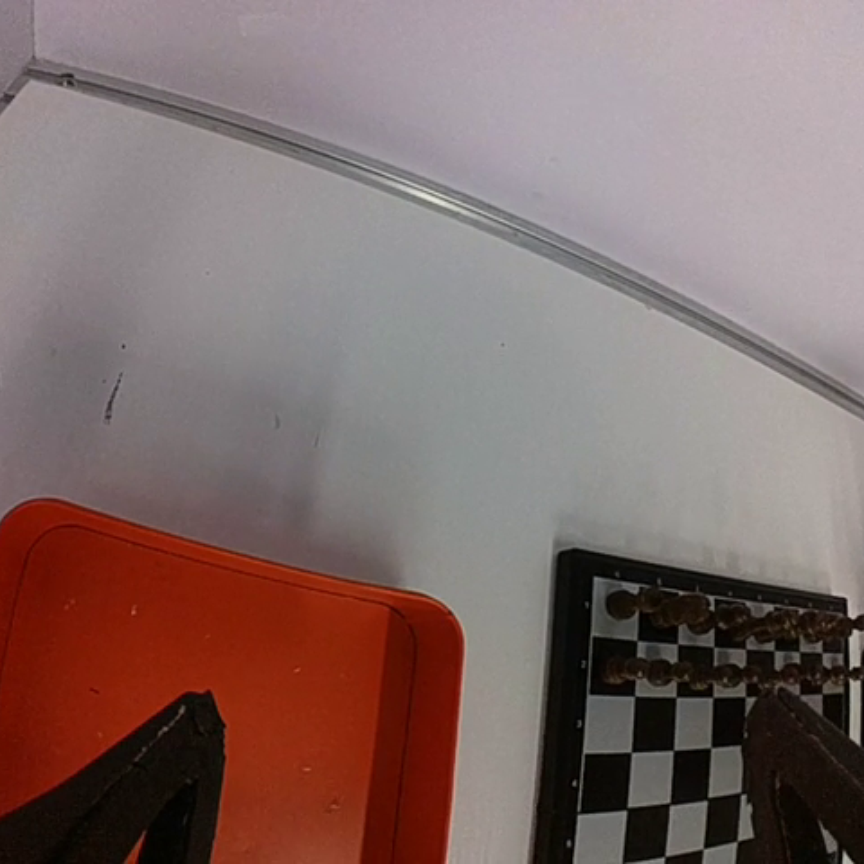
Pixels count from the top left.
planar end effector move to the board at x=639, y=756 = 0.083 m right, 0.202 m down
the orange tray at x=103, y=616 horizontal side vs hand = Left
depth at the orange tray = 0.215 m
the board at x=639, y=756 distance along gripper axis = 0.125 m
